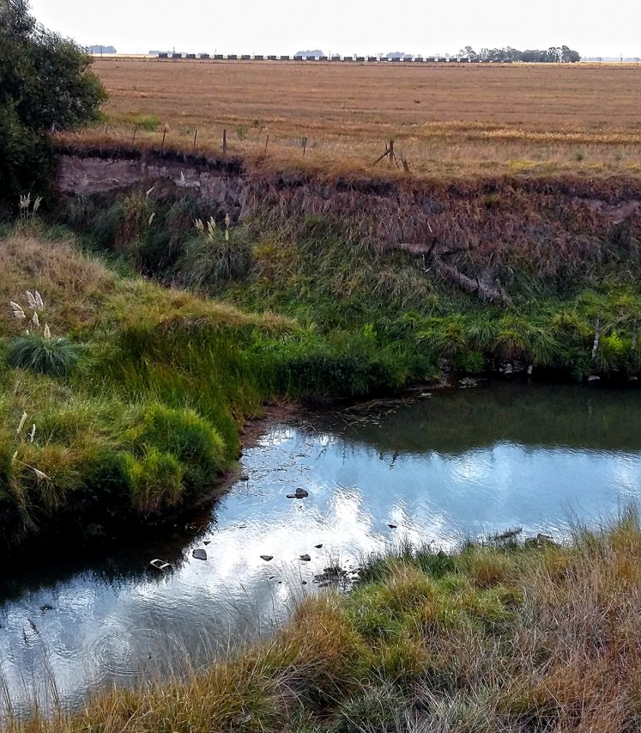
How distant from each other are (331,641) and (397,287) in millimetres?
11954

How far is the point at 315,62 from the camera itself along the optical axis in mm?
71695

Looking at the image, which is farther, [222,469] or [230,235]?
[230,235]

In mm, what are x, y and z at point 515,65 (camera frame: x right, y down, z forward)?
(16555, -25525, 68102)

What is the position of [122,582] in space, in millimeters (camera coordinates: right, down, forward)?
(-2475, 2689, 10078)

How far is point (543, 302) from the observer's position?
61.1ft

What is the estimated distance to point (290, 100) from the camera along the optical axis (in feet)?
126

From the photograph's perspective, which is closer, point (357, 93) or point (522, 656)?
point (522, 656)

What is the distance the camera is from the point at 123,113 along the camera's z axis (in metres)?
30.0

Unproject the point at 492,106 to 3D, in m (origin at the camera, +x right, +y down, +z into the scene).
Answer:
(7.85, -11.79, 36.47)

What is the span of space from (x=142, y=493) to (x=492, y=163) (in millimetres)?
15010

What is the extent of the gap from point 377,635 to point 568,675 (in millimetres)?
1948

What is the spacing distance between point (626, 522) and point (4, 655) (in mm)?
7140

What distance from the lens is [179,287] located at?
1920 cm

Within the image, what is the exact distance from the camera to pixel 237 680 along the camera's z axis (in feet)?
22.9

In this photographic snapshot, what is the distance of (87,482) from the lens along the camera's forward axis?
35.3ft

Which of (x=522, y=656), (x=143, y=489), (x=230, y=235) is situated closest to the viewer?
(x=522, y=656)

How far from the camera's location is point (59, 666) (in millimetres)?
8348

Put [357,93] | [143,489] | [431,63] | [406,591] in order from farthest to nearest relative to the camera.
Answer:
[431,63], [357,93], [143,489], [406,591]

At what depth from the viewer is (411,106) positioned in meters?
37.2

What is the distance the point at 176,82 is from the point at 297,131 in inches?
869

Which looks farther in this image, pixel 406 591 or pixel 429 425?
pixel 429 425

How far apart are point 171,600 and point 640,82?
48.6 metres
